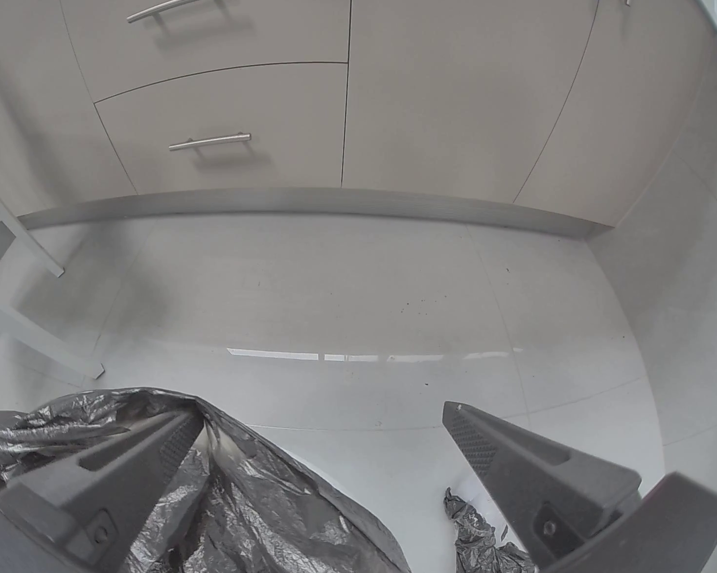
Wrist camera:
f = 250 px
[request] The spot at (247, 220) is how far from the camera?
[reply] 0.547 m
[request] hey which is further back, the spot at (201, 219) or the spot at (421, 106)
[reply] the spot at (201, 219)
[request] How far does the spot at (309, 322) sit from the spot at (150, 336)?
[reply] 0.299 m
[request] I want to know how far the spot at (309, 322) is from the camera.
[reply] 0.425 m
